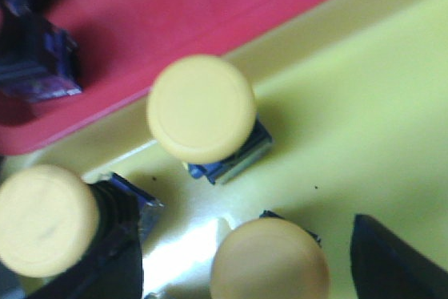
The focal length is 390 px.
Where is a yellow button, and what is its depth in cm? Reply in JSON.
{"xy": [201, 104], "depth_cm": 13.7}
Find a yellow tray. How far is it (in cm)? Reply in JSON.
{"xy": [378, 90], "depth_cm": 21.0}
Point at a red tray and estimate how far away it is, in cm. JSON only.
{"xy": [165, 10], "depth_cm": 22.9}
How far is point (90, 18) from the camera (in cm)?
23.3
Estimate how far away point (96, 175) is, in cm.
21.6
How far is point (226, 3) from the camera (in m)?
0.226
